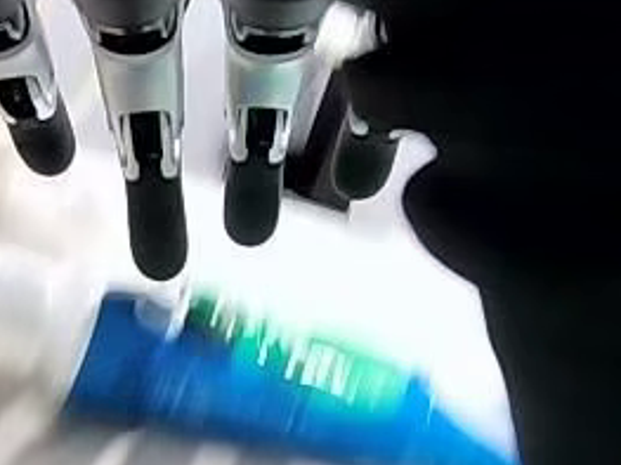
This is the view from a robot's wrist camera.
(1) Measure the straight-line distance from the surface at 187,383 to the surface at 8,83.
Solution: 7.8 centimetres
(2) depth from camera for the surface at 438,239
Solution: 6.6 centimetres
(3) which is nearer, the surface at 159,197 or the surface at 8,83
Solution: the surface at 8,83
